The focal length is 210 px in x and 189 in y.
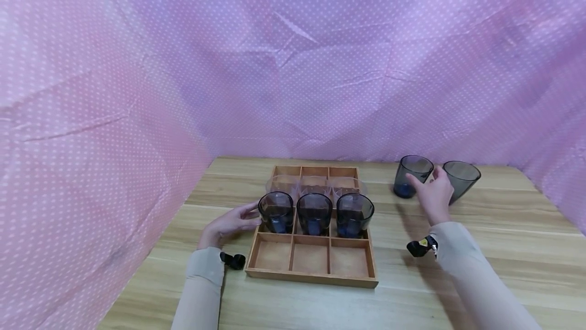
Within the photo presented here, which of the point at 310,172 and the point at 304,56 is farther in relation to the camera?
the point at 310,172

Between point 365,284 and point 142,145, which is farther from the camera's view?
point 142,145

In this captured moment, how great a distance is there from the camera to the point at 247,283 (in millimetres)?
450

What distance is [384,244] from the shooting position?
0.493 m

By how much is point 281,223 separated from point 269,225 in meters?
0.035

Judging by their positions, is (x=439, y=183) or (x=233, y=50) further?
(x=233, y=50)

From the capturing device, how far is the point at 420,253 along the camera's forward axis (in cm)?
41.9

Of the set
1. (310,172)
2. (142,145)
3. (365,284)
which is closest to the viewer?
(365,284)

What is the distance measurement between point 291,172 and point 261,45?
0.382 meters

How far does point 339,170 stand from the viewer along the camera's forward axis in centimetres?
65.1

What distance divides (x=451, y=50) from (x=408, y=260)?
19.21 inches

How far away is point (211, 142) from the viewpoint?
0.738 m

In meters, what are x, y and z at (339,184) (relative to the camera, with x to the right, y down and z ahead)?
(0.123, 0.059, 0.595)

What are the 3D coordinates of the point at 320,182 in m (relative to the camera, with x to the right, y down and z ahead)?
(0.071, 0.055, 0.601)

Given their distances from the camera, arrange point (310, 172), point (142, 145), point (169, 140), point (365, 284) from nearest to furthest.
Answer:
point (365, 284), point (142, 145), point (169, 140), point (310, 172)

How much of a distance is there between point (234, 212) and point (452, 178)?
0.531m

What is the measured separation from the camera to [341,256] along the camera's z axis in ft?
1.579

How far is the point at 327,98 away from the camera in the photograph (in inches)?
22.22

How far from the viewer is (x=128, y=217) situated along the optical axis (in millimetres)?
431

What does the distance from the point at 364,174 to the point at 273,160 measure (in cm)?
31.4

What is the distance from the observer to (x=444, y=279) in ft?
1.401

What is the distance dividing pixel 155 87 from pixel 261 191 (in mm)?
410

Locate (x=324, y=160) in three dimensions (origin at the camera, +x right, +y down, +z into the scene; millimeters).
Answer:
(99, -19, 742)
